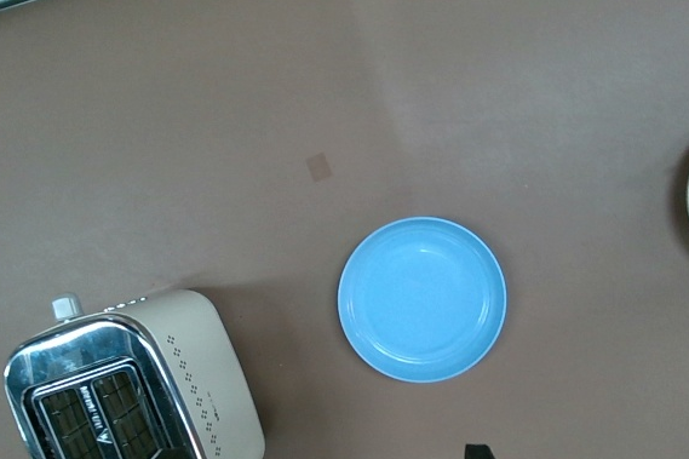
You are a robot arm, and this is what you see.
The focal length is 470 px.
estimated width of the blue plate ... 19.8 centimetres
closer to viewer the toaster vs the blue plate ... the toaster
